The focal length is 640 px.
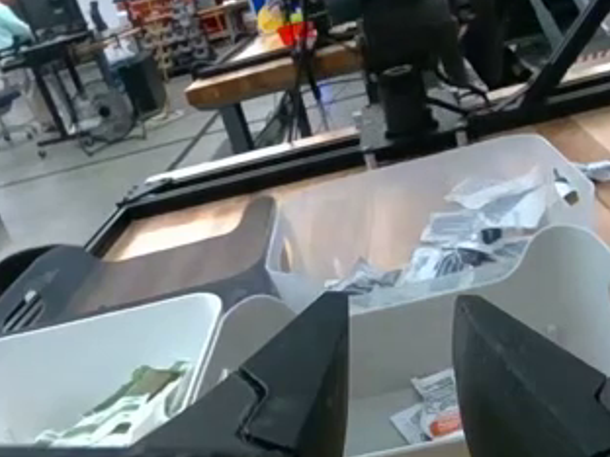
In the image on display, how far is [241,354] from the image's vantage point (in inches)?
12.96

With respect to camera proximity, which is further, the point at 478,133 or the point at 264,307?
the point at 478,133

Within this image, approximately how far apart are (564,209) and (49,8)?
15.148 feet

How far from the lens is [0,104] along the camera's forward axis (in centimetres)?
454.5

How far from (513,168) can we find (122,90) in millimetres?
4164

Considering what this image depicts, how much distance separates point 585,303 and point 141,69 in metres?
4.432

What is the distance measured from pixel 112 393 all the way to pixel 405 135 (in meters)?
0.479

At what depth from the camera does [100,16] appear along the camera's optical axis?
4.546 metres

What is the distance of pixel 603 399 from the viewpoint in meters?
0.067

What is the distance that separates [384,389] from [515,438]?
0.987 ft

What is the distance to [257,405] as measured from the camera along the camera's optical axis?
0.067m

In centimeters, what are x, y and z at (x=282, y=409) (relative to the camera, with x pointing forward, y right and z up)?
(6.7, -0.2, -1.9)

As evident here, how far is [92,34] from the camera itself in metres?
4.362

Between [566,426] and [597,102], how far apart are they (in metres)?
0.779

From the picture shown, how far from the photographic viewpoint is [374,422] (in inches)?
13.88

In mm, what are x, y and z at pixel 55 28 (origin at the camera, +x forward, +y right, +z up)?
(4462, -1703, 1378)

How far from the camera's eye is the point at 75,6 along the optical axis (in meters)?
4.466

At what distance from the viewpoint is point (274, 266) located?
0.436 metres

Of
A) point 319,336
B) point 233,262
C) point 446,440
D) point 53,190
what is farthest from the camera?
point 53,190

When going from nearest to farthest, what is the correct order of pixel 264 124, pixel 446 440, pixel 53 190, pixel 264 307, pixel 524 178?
pixel 446 440 < pixel 264 307 < pixel 524 178 < pixel 264 124 < pixel 53 190

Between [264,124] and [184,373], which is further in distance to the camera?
[264,124]

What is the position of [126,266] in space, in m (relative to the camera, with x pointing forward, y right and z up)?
(0.549, -0.150, -0.032)

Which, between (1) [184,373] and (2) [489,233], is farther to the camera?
(2) [489,233]
